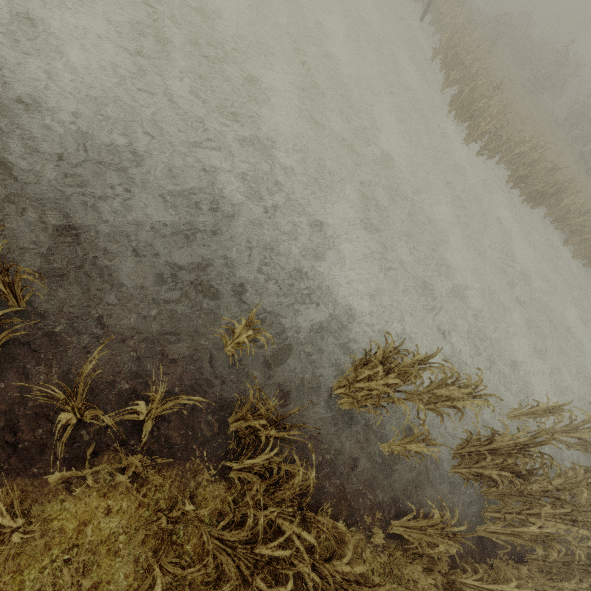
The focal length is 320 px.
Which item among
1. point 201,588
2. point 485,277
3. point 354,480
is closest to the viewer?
point 201,588

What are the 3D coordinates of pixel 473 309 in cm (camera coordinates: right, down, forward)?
(545, 43, 989)

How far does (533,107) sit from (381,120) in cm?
2307

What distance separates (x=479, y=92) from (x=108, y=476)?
20429 mm

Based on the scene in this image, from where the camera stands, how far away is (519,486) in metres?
5.59

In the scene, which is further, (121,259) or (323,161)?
(323,161)

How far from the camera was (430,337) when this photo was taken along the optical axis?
8254 mm

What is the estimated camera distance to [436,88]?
1773 centimetres

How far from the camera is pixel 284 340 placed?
19.7 feet

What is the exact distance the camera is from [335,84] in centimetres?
1214

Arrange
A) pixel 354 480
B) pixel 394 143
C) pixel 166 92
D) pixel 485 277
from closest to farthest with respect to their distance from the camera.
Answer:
pixel 354 480, pixel 166 92, pixel 485 277, pixel 394 143

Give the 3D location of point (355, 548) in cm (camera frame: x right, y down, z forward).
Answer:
(92, 390, 495)

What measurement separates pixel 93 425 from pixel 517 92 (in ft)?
111

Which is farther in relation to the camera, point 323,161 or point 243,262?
point 323,161

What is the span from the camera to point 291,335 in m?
6.15

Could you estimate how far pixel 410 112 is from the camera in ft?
47.5

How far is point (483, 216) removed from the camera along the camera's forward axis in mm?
13361

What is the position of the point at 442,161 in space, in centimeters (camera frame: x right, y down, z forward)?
(630, -575, 1381)

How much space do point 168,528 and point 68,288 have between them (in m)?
3.47

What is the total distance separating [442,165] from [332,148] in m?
6.29

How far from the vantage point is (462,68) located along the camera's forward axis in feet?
57.8

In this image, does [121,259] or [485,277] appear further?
[485,277]
